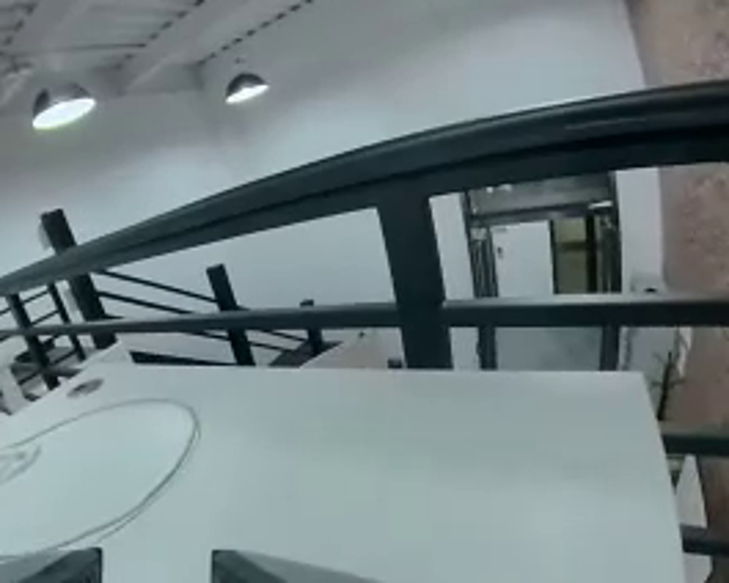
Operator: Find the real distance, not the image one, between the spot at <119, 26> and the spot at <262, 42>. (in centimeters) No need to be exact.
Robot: approximately 197 centimeters
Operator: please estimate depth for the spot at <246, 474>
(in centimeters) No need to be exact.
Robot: approximately 32 centimeters
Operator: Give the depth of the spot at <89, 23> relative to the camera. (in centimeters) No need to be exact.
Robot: approximately 293 centimeters
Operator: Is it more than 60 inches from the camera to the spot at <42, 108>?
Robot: yes
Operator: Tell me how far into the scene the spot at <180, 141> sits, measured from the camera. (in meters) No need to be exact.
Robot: approximately 4.91 meters
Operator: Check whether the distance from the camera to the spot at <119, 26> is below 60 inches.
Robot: no
